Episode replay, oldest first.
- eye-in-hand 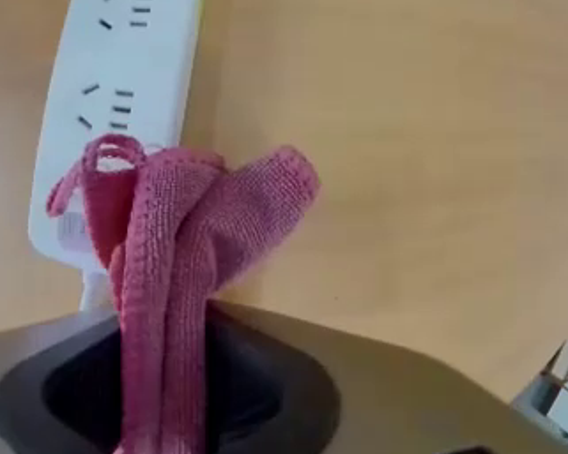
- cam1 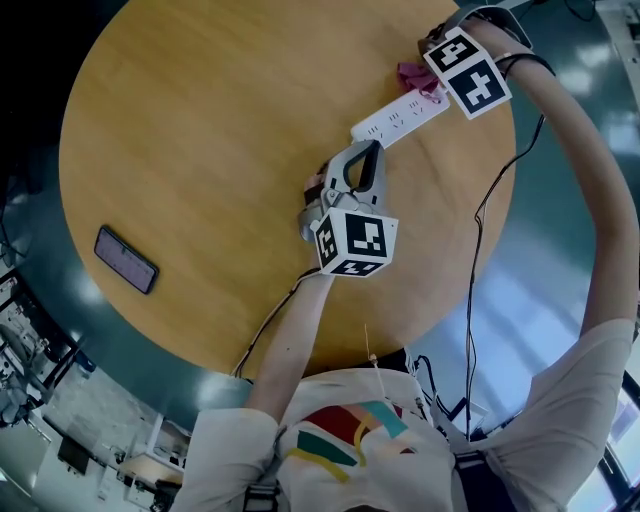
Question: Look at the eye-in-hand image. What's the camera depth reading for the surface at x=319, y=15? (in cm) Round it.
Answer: 13cm

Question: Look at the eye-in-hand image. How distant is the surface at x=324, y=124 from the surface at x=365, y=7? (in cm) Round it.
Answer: 7cm

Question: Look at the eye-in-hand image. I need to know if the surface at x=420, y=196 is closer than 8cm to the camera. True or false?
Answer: False

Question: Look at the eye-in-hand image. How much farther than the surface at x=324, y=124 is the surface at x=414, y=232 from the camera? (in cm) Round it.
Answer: 3cm

